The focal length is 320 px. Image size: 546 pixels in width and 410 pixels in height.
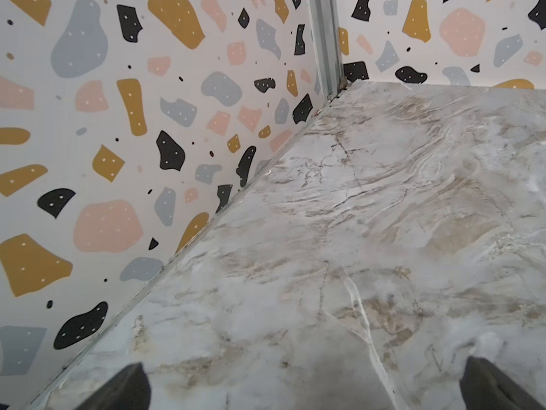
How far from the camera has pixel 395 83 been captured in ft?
1.554

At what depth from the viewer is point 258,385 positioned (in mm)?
209

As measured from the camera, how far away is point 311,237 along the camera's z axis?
0.288 metres

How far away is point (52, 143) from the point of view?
281 mm

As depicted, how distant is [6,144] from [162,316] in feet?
0.543

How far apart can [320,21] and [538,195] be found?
382 millimetres

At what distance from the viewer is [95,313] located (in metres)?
0.336

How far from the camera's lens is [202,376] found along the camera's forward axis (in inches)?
8.83

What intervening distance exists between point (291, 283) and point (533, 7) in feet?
1.372

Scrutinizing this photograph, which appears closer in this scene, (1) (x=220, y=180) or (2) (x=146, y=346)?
(2) (x=146, y=346)

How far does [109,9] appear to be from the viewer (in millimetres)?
290

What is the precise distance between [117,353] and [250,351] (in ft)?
0.349

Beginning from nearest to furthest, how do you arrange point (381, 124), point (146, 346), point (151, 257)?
point (146, 346), point (151, 257), point (381, 124)

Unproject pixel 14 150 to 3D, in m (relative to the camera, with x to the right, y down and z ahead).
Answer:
(-0.191, -0.039, 0.263)

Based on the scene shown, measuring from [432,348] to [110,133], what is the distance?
31.0 centimetres

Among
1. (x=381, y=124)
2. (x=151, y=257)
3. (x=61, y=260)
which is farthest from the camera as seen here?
(x=381, y=124)

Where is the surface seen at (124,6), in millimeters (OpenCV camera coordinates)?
(-129, -164, 299)

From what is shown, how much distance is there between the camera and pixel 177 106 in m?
0.357

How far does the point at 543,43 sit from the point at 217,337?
48.3 cm

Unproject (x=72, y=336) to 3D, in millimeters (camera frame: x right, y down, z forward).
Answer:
(-183, 114, 324)

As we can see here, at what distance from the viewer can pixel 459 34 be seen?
41.3cm

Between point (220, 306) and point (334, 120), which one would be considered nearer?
point (220, 306)
